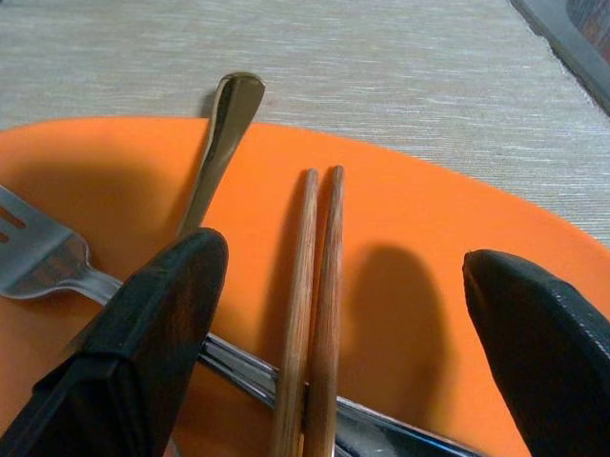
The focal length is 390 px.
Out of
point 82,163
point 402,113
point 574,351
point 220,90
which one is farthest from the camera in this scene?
point 402,113

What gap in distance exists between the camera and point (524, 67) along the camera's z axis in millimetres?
227

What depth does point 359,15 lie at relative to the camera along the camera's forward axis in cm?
25.5

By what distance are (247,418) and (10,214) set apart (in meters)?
0.102

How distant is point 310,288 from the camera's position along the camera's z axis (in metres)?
0.113

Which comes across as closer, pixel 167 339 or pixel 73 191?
pixel 167 339

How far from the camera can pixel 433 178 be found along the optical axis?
146mm

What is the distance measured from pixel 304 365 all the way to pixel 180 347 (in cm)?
3.4

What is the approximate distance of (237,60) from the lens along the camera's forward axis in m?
0.212

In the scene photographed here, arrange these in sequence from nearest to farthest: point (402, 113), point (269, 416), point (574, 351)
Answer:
point (574, 351), point (269, 416), point (402, 113)

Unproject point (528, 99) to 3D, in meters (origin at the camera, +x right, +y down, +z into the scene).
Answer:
(0.121, -0.071, 0.206)

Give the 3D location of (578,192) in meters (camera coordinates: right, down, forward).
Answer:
(0.118, -0.016, 0.164)

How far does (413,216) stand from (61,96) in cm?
17.4

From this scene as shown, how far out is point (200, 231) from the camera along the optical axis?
0.097 metres

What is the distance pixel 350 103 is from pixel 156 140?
0.097 metres

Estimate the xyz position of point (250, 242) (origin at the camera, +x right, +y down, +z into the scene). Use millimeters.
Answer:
(-18, 5, 125)

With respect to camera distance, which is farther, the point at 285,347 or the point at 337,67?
the point at 337,67

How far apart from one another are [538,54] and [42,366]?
0.967 ft

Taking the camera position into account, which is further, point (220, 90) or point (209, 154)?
point (220, 90)

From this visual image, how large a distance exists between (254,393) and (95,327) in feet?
0.147

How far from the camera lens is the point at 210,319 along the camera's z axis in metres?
0.094

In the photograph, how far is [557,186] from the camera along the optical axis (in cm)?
16.6

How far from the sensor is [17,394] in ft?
0.320
